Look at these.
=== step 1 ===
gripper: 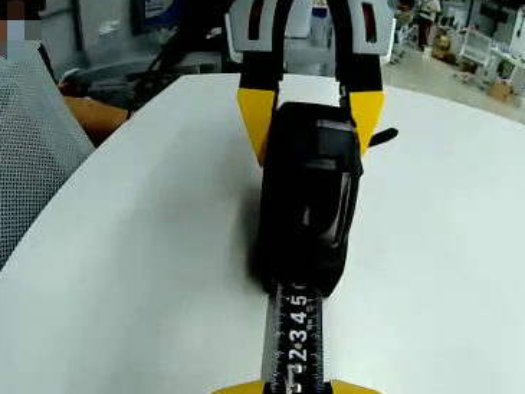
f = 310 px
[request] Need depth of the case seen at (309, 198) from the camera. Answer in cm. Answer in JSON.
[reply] {"answer_cm": 13.1}
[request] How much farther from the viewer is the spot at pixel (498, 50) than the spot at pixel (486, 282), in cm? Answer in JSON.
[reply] {"answer_cm": 290.7}
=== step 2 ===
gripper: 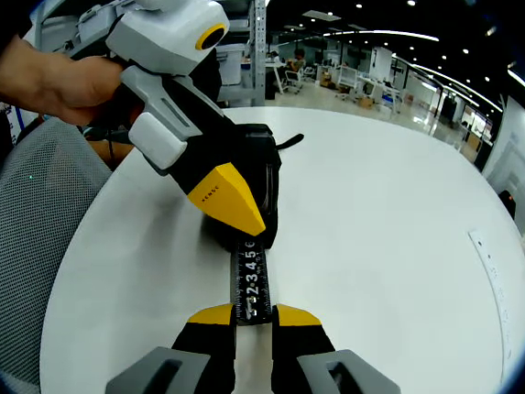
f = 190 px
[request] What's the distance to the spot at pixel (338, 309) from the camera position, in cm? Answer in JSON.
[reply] {"answer_cm": 12.3}
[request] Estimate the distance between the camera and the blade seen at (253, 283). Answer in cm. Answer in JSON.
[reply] {"answer_cm": 11.6}
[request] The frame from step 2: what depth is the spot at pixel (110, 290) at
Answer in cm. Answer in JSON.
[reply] {"answer_cm": 11.8}
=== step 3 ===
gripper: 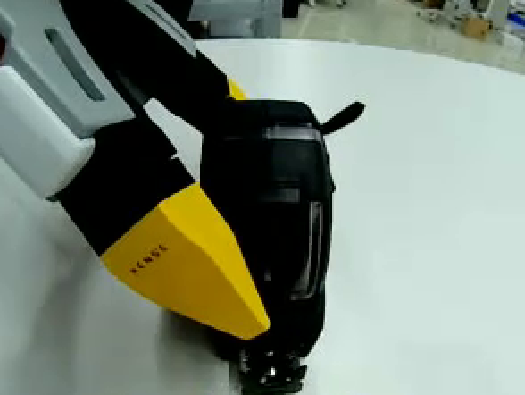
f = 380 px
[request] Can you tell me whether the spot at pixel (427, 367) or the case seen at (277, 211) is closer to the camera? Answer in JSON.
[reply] {"answer": "case seen at (277, 211)"}
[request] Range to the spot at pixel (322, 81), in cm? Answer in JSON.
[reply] {"answer_cm": 37.3}
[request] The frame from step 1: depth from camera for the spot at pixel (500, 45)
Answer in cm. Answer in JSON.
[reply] {"answer_cm": 321.8}
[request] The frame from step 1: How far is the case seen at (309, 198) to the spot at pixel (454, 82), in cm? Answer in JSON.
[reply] {"answer_cm": 419.7}
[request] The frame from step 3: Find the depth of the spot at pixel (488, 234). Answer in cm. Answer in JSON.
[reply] {"answer_cm": 21.4}
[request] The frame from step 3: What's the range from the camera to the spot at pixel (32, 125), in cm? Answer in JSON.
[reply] {"answer_cm": 7.1}
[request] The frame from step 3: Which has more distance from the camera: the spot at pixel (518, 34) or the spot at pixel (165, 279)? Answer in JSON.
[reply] {"answer": "spot at pixel (518, 34)"}
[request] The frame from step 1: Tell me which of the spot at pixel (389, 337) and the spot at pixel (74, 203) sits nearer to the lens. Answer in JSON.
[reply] {"answer": "spot at pixel (389, 337)"}
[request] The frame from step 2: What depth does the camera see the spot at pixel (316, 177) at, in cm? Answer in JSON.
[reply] {"answer_cm": 24.5}
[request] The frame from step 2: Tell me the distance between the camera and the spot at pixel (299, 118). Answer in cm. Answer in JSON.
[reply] {"answer_cm": 41.9}
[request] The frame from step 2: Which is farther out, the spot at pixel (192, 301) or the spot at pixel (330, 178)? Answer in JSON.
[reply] {"answer": "spot at pixel (330, 178)"}
